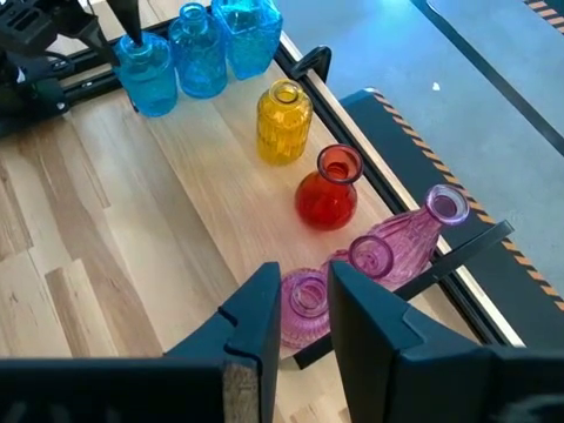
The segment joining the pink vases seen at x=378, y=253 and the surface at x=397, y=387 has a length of 0.264m.
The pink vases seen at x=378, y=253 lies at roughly 0.318m from the camera.
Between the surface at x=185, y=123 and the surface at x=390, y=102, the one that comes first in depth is the surface at x=185, y=123.
